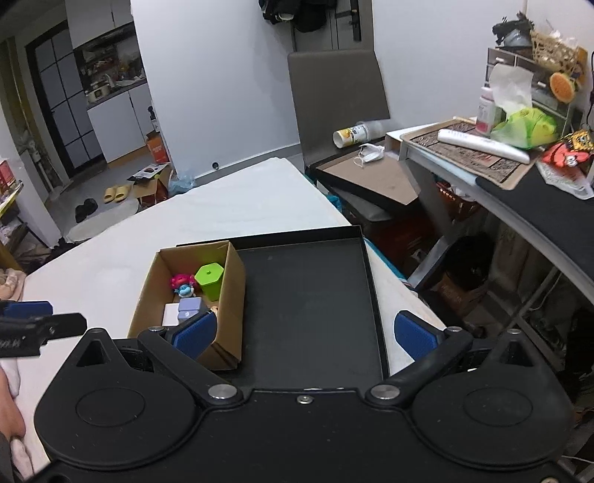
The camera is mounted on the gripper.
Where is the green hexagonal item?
In the cardboard box
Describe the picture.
A black gripper with blue pads faces a white-covered table holding a black tray and a small box of colorful items, with a chair and a cluttered desk nearby in a room.
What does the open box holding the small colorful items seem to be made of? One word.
Cardboard
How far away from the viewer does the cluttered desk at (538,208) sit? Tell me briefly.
About 246 millimetres from the camera.
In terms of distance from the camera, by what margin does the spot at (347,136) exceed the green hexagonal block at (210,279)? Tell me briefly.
My estimate is 415 millimetres.
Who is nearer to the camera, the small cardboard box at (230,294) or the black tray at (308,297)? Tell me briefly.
That would be the small cardboard box.
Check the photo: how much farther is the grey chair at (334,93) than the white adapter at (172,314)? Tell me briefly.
Roughly 422 millimetres farther from the camera.
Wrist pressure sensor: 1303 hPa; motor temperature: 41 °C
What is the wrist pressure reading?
1303 hPa
